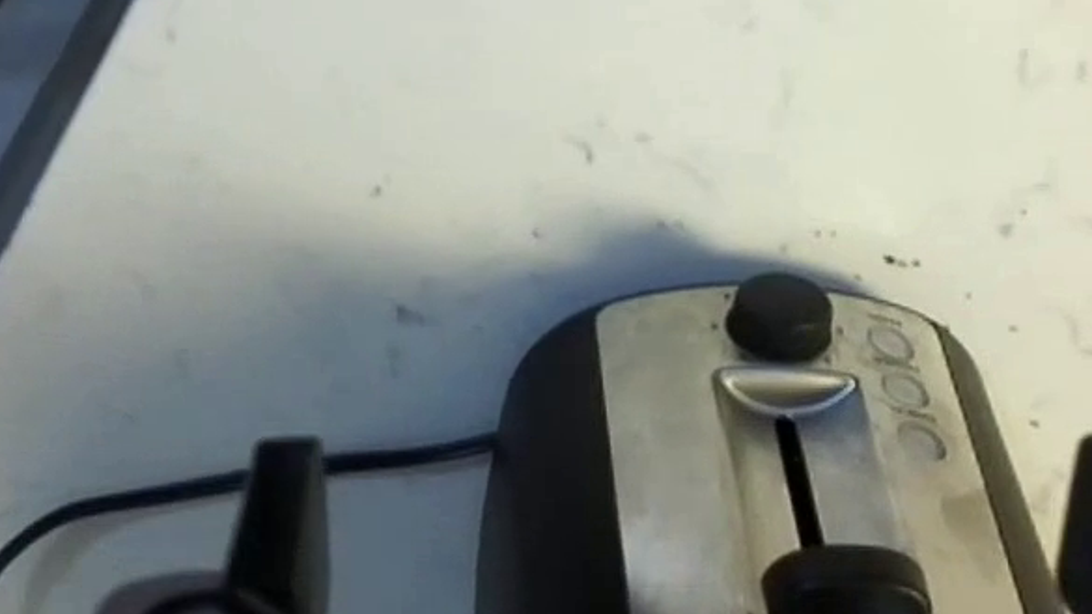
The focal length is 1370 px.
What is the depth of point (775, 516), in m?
0.345
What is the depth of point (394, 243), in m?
0.423
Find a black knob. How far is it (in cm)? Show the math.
Pixel: (777, 320)
Opposite edges: (729, 307), (832, 328)
Size in pixels = sqrt((832 - 729)**2 + (328 - 307)**2) = 105 px
Real size ~ 2.8 cm
Depth = focal length * real size / size in pixels = 1370 * 2.8 / 105 = 36.5 cm
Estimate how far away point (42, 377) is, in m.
0.465
